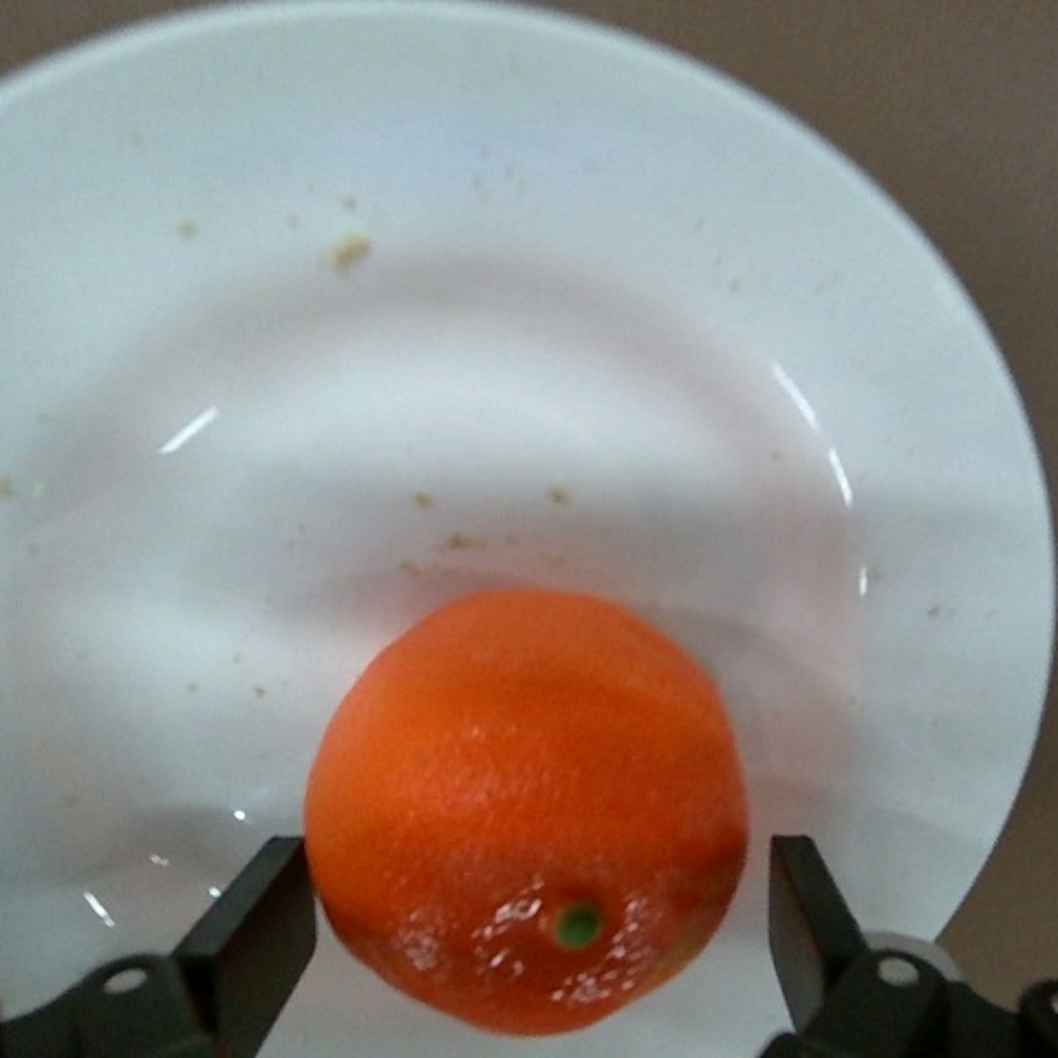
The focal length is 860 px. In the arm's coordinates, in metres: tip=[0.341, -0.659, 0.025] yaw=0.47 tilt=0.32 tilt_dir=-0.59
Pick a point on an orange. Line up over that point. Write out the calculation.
Orange: at (527, 799)
Going straight down, the gripper lands at: (542, 861)
Gap right in the image ~ -0.004 m
Gap up in the image ~ 0.039 m
Image right, in the arm's axes = (cos(yaw), sin(yaw)) = (cos(0.47), sin(0.47)) = (0.892, 0.453)
Image up, in the arm's axes = (-sin(yaw), cos(yaw)) = (-0.453, 0.892)
Move = gap right * image right + gap up * image up = -0.004 * (0.892, 0.453) + 0.039 * (-0.453, 0.892) = (-0.021, 0.033) m
Goal = tip + move = (0.341, -0.659) + (-0.021, 0.033) = (0.320, -0.626) m
Distance to move = sqrt((-0.021)**2 + 0.033**2) = 0.039 m
Already lined up (within 0.02 m)? 0.039 >= 0.02, so no
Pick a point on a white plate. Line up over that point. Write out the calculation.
White plate: at (307, 320)
Going straight down, the gripper lands at: (542, 861)
Gap right in the image ~ -0.032 m
Gap up in the image ~ 0.101 m
Image right, in the arm's axes = (cos(yaw), sin(yaw)) = (cos(0.47), sin(0.47)) = (0.892, 0.453)
Image up, in the arm's axes = (-sin(yaw), cos(yaw)) = (-0.453, 0.892)
Move = gap right * image right + gap up * image up = -0.032 * (0.892, 0.453) + 0.101 * (-0.453, 0.892) = (-0.074, 0.076) m
Goal = tip + move = (0.341, -0.659) + (-0.074, 0.076) = (0.267, -0.583) m
Distance to move = sqrt((-0.074)**2 + 0.076**2) = 0.106 m
Already lined up (within 0.02 m)? 0.106 >= 0.02, so no
